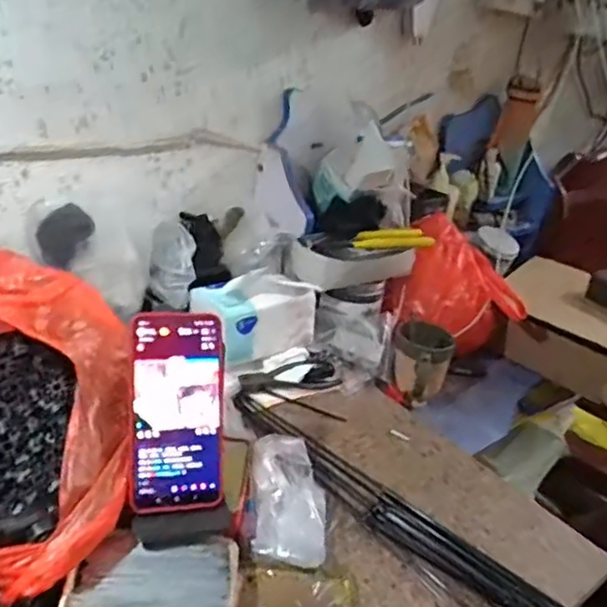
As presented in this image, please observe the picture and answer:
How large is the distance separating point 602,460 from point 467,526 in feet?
3.77

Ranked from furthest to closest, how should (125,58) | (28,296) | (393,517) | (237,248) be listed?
1. (237,248)
2. (125,58)
3. (393,517)
4. (28,296)

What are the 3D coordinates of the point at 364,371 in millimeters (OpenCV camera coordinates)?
(85, 96, 864)

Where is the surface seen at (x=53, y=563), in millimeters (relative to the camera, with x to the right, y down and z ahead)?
(-183, 190, 449)

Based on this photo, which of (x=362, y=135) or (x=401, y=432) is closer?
(x=401, y=432)

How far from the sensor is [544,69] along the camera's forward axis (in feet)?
4.27

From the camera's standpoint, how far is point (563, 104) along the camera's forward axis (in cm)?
149.6

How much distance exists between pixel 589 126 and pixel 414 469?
1362 millimetres

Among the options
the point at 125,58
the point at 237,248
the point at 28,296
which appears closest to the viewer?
the point at 28,296

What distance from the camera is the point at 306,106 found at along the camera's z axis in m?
1.00

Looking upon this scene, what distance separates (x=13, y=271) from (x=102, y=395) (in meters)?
0.15

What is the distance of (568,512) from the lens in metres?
1.48

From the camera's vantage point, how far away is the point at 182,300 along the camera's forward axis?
2.584 feet

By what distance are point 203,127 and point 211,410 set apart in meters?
0.49

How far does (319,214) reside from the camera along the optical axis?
100.6cm

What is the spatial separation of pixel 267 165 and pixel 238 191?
62 millimetres

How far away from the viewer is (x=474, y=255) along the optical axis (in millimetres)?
1006

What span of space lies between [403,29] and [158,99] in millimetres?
472

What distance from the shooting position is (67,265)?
68.1 cm

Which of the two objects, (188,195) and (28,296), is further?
(188,195)

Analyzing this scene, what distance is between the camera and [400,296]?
102.2 centimetres

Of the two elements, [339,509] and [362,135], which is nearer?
[339,509]

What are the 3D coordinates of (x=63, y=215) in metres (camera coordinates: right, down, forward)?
(-0.261, -0.096, 0.670)
